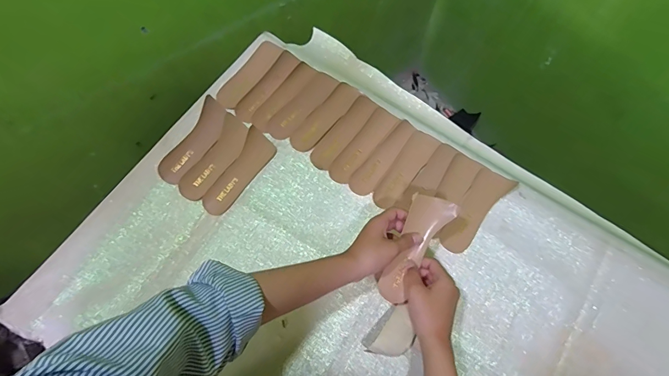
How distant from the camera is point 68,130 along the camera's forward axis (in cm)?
86.6

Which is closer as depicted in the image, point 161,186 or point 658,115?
point 161,186

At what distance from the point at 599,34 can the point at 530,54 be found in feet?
0.63

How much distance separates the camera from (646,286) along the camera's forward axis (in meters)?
0.55

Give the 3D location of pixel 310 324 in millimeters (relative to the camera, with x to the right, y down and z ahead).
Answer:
(-34, 194, 537)

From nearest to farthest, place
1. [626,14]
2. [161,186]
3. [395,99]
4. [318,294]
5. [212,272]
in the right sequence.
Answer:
[212,272] → [318,294] → [161,186] → [395,99] → [626,14]

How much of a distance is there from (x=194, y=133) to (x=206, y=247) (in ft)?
0.62

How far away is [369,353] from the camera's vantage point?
521 mm

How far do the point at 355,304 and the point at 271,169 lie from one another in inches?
9.82

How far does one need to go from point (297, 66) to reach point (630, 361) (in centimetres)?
66.7

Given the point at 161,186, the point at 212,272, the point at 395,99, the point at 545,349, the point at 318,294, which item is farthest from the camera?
the point at 395,99

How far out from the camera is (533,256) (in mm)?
570

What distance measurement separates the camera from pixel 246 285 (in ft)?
1.27

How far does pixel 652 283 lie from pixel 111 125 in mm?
1100

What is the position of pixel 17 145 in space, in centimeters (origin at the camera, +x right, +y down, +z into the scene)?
(-69.7, -9.4, 82.8)

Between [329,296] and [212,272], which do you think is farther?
[329,296]

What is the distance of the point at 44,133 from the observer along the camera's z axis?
0.84 metres

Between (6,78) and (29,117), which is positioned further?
(29,117)

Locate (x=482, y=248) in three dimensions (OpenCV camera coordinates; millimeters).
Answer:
(225, 92, 573)

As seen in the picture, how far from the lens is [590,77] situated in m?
0.92

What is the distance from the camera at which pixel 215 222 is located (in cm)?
59.1

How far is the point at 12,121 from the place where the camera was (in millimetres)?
782

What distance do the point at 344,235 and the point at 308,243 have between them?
0.06 m
